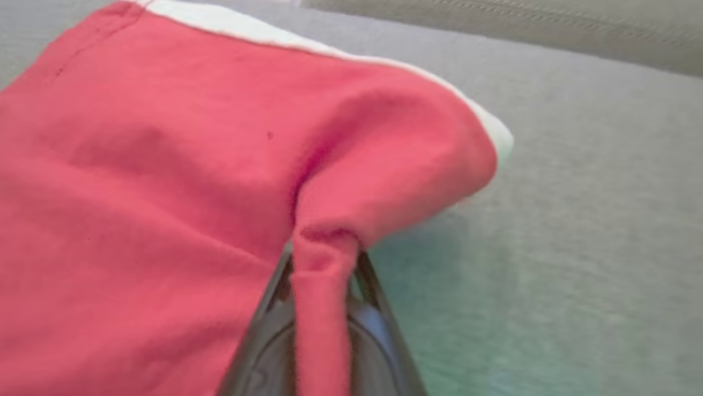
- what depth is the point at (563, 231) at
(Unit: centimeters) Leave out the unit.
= 15
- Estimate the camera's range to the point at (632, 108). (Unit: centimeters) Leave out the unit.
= 22
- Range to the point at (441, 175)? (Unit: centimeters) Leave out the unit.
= 10
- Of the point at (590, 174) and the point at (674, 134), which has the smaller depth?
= point at (590, 174)
